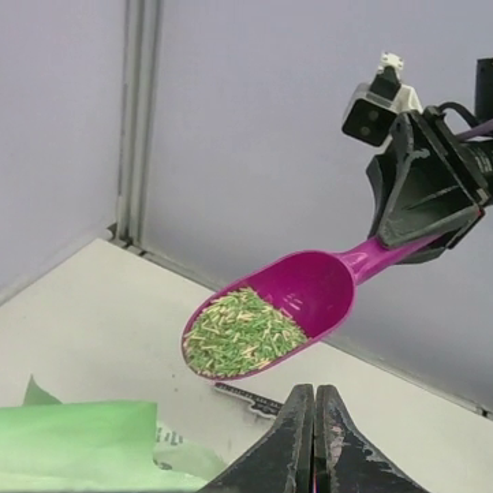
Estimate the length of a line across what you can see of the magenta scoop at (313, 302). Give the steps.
True span ≈ 5.7 cm
Endpoints: (289, 256), (330, 332)
Span in the image = √((330 - 289)² + (332 - 256)²) = 86 px
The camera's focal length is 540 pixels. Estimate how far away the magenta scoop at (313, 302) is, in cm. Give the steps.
Depth = focal length · true span / span in the image = 540 · 5.7 / 86 = 35.8 cm
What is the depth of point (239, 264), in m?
0.877
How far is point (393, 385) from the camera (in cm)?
79.6
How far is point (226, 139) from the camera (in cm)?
75.8
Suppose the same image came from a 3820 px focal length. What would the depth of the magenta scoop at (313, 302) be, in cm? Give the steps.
Depth = focal length · true span / span in the image = 3820 · 5.7 / 86 = 253.2 cm
